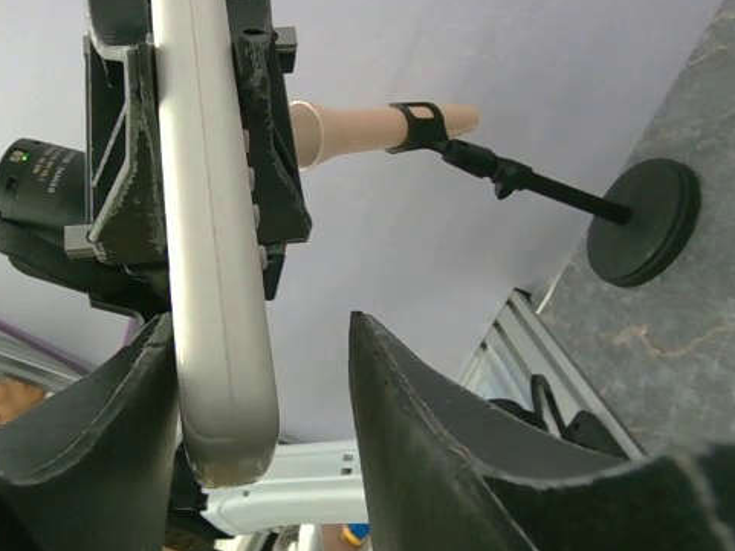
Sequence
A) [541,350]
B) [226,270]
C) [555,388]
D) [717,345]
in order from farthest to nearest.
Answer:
[541,350] → [555,388] → [717,345] → [226,270]

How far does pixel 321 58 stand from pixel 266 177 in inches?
20.30

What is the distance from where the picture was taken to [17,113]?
2.041ft

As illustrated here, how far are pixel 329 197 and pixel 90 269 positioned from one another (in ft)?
1.364

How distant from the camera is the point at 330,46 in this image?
25.16 inches

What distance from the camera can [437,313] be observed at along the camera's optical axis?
77.3cm

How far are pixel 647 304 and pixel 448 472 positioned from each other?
542 millimetres

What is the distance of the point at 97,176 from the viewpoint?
19.3cm

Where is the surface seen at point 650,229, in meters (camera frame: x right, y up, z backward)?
(0.226, 0.038, -0.570)

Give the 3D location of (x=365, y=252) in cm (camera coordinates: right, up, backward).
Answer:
(-0.4, 2.6, -73.1)

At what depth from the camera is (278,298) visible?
0.741 m

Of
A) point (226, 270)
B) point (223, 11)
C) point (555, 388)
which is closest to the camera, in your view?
point (226, 270)

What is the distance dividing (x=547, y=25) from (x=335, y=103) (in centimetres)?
21.6

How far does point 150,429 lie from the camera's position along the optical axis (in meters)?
0.097

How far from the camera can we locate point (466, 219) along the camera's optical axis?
73.0cm

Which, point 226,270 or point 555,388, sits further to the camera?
point 555,388

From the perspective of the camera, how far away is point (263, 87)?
136 millimetres

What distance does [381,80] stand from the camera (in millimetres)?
658

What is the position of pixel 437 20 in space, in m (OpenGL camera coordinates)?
(0.066, 0.247, -0.643)

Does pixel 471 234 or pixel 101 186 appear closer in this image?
pixel 101 186

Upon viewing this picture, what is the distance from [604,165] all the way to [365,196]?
248 mm

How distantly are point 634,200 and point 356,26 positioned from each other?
297 millimetres

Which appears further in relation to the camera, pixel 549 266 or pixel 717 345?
pixel 549 266
